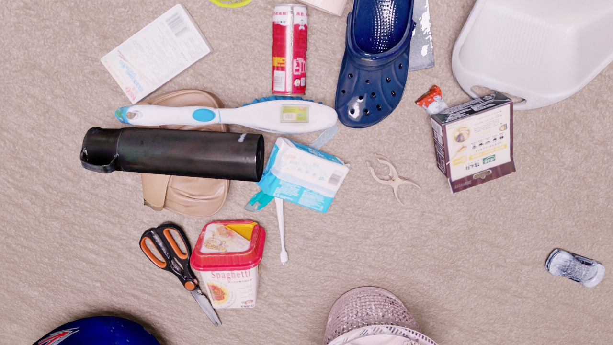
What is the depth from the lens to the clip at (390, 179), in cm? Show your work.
Edge pixels: (366, 162), (420, 189)
Actual size across the view: about 10.1 cm
Size in pixels = sqrt((420 - 366)^2 + (189 - 162)^2) = 60 px
Focal length: about 440 px
Depth = focal length * actual size / size in pixels = 440 * 10.1 / 60 = 74.1 cm
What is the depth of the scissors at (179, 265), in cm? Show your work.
Edge pixels: (139, 240), (221, 323)
Actual size across the view: about 21.4 cm
Size in pixels = sqrt((221 - 139)^2 + (323 - 240)^2) = 117 px
Depth = focal length * actual size / size in pixels = 440 * 21.4 / 117 = 80.5 cm
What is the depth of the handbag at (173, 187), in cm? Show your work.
Edge pixels: (184, 89), (184, 215)
Actual size across the view: about 20.1 cm
Size in pixels = 215 - 89 = 126 px
Depth = focal length * actual size / size in pixels = 440 * 20.1 / 126 = 70.2 cm
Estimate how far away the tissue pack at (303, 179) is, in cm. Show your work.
Edge pixels: (285, 138), (252, 211)
Actual size across the view: about 13.0 cm
Size in pixels = sqrt((285 - 252)^2 + (211 - 138)^2) = 80 px
Depth = focal length * actual size / size in pixels = 440 * 13.0 / 80 = 71.5 cm
